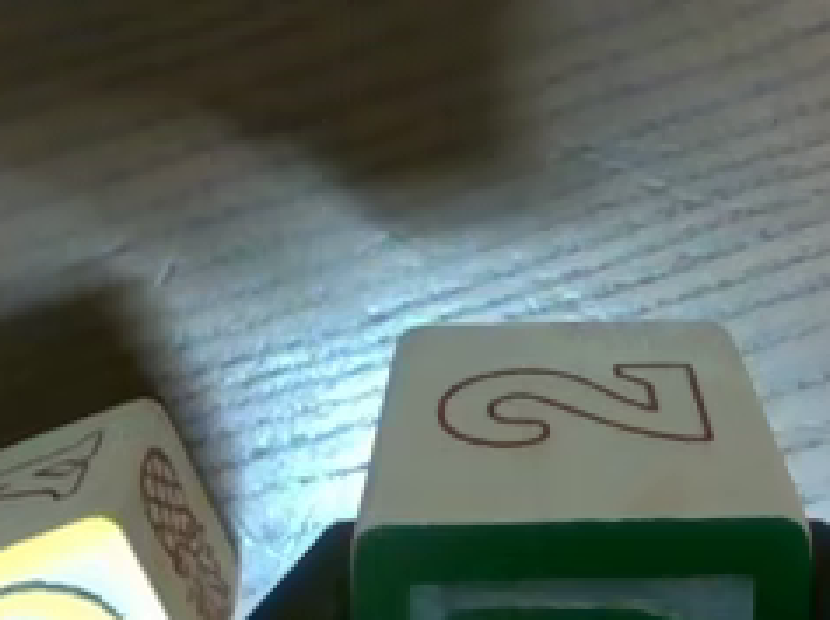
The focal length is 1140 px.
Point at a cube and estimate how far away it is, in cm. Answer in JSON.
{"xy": [586, 551], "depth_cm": 7.3}
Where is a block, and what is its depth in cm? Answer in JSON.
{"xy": [40, 614], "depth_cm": 11.6}
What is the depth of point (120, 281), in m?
0.140
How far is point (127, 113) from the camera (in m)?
0.136
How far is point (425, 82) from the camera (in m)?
0.142
